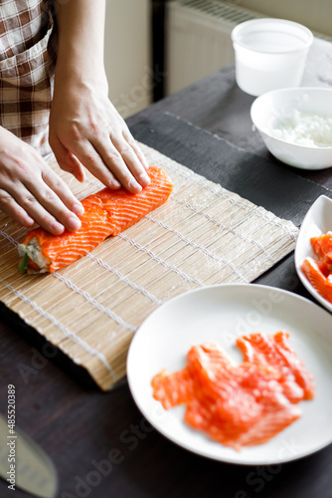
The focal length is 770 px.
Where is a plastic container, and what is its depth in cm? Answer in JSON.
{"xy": [269, 54], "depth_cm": 102.1}
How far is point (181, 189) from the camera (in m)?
0.93
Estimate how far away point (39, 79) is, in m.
0.96
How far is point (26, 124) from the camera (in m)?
0.98
